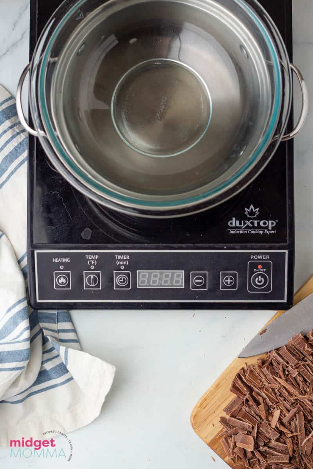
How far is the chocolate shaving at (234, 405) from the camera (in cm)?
62.9
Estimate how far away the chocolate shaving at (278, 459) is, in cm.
60.1
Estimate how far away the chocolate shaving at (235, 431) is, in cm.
62.1
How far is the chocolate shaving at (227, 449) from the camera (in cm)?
62.2
